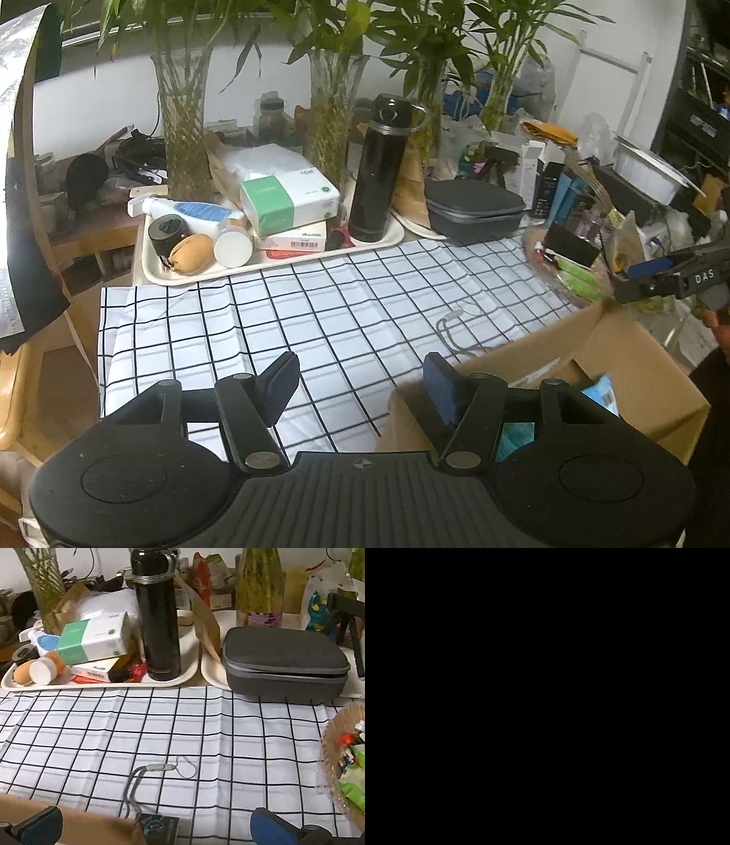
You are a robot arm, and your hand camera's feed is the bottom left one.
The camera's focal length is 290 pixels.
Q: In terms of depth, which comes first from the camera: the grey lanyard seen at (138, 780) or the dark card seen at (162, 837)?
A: dark card
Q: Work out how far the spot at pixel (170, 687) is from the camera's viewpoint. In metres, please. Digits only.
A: 0.513
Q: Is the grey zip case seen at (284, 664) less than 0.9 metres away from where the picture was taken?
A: yes
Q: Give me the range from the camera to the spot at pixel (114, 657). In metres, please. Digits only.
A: 0.531
